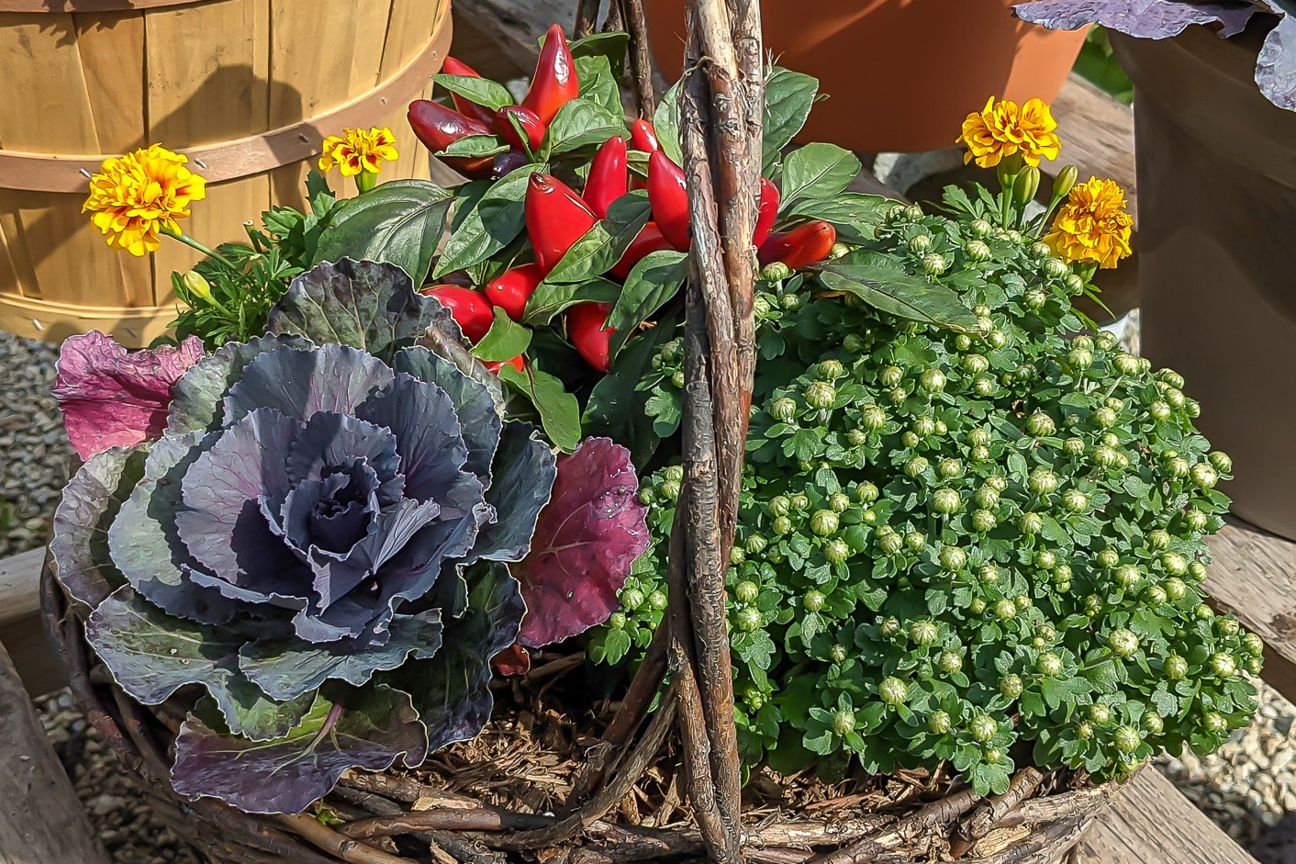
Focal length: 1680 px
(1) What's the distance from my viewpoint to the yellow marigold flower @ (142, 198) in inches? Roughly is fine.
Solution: 30
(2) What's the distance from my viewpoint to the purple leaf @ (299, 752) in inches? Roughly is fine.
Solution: 23
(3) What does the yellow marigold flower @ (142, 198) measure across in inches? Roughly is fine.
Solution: 2
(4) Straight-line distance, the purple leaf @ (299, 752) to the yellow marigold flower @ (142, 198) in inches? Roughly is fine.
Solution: 12
